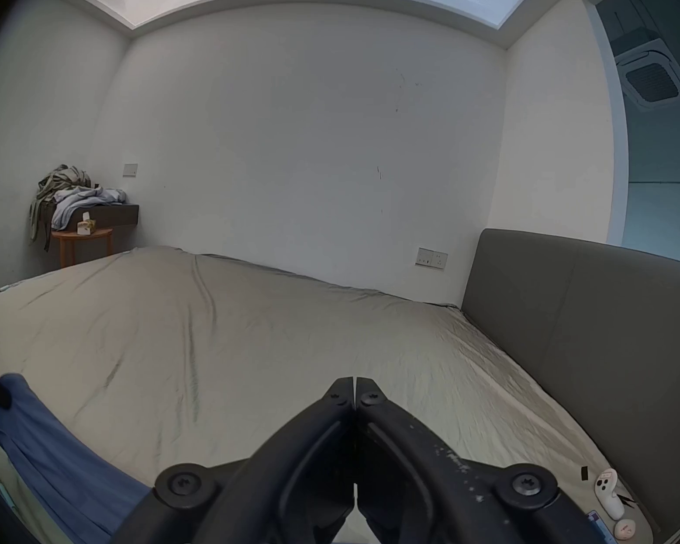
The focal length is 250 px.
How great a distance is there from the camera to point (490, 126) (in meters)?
1.13

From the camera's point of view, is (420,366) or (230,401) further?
(420,366)

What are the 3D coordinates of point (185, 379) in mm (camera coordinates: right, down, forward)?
(-334, 228, 435)

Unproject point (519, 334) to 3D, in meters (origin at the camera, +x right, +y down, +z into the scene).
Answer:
(0.673, 0.240, 0.751)

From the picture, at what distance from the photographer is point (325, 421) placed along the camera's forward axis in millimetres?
73

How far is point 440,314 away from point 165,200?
6.035ft

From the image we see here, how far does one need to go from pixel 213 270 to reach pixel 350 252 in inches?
28.65

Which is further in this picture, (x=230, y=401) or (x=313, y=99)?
(x=313, y=99)

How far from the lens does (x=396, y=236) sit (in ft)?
4.32

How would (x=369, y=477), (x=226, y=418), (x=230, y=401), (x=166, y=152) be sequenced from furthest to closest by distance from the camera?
(x=166, y=152)
(x=230, y=401)
(x=226, y=418)
(x=369, y=477)

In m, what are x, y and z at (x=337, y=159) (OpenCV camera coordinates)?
(-0.019, -0.609, 1.254)

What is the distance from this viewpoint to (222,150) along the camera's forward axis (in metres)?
1.28

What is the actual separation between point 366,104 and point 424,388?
1.38 metres

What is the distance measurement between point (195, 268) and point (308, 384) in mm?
920

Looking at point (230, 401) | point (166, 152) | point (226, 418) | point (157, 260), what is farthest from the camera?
point (166, 152)

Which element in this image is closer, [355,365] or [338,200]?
[355,365]

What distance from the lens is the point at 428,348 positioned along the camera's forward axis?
806mm

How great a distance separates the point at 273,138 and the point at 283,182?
27.7cm

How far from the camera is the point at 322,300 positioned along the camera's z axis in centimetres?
109.4

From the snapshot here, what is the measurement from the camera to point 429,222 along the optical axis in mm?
1284

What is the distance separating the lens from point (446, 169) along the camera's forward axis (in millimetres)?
1215

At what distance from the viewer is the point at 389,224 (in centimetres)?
130.5

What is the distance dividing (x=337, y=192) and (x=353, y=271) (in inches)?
17.44
